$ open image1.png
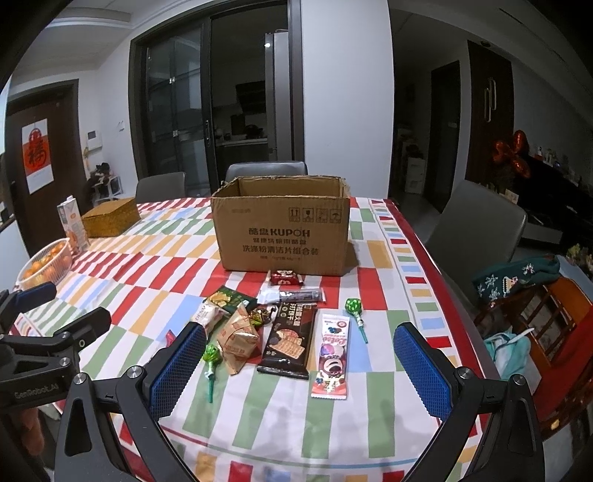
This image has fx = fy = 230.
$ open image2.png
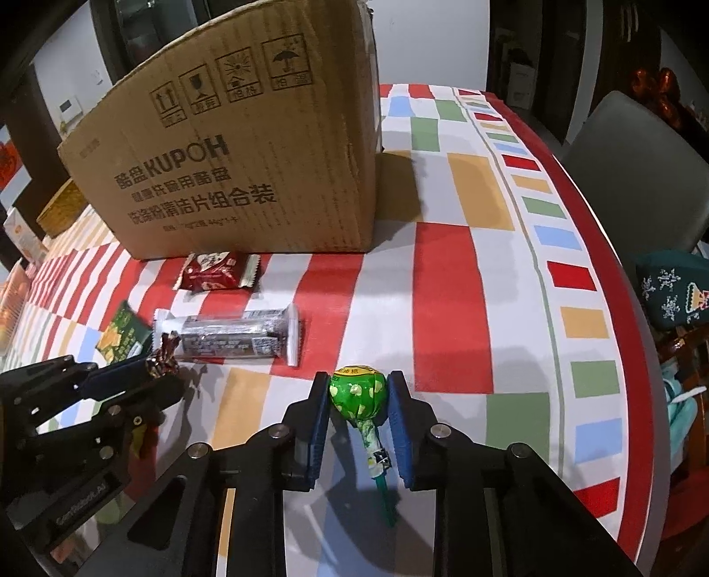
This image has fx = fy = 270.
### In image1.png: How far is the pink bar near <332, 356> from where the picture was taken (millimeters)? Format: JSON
{"result_mm": 260}

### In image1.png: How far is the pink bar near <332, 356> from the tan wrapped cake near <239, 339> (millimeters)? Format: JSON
{"result_mm": 114}

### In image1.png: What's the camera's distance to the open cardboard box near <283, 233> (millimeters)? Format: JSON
{"result_mm": 371}

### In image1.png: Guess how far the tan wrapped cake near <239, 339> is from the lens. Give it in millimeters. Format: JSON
{"result_mm": 248}

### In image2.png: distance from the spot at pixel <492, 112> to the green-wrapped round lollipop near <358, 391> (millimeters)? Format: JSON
{"result_mm": 433}

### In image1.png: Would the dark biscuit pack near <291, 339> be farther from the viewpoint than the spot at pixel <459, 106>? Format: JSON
{"result": false}

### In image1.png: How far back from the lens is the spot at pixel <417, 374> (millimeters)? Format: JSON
{"result_mm": 77}

